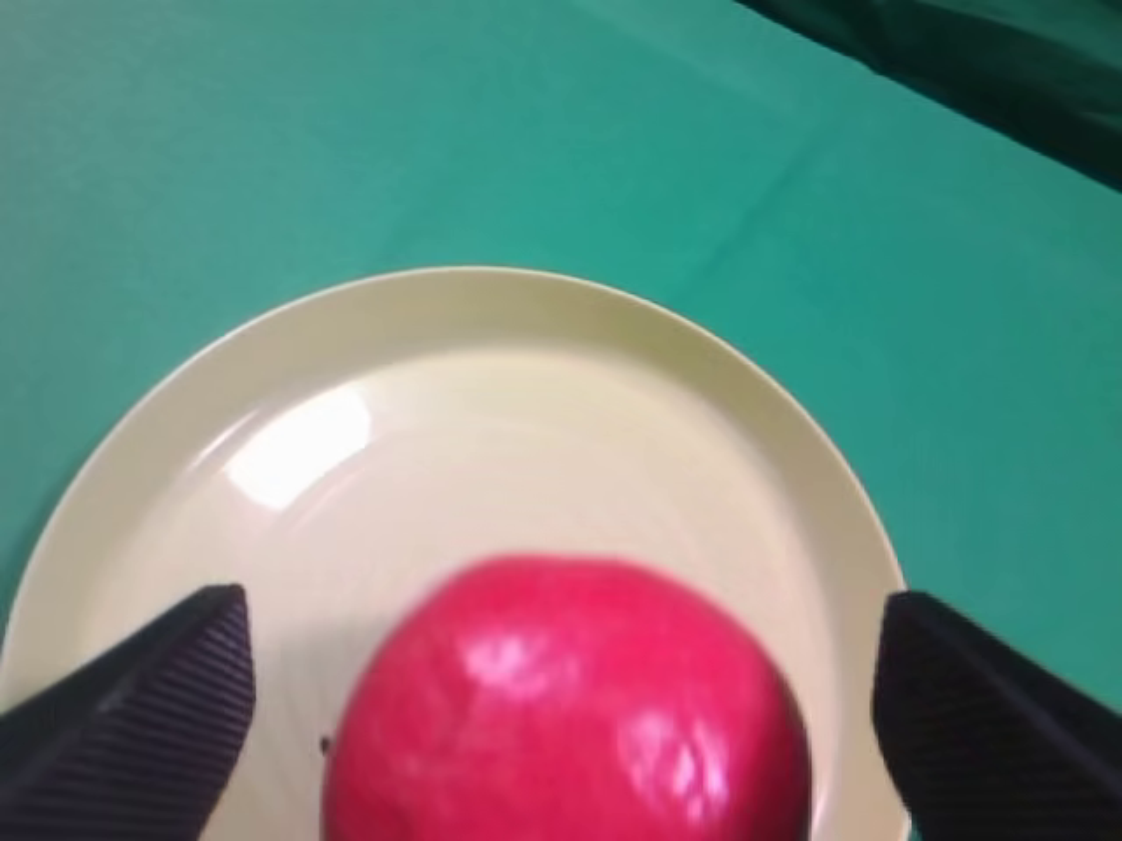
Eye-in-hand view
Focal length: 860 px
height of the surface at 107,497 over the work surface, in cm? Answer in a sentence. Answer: It's 1.7 centimeters up.
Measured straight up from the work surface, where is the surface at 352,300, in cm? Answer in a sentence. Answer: It's 1.8 centimeters up.
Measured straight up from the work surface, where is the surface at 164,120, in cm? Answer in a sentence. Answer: It's 0.0 centimeters up.
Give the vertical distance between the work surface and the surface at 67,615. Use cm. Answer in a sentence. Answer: It's 1.6 centimeters up.
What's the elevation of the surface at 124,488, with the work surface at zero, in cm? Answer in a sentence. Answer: Its height is 1.5 centimeters.
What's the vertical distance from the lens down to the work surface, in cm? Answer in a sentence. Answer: It's 19.6 centimeters up.
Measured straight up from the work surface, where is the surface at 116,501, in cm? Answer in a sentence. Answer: Its height is 1.5 centimeters.
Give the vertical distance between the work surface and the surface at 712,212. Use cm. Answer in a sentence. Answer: Its height is 0.0 centimeters.
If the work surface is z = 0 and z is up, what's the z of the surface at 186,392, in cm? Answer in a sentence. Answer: It's 1.8 centimeters up.
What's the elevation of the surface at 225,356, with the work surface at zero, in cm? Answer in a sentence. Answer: It's 1.8 centimeters up.
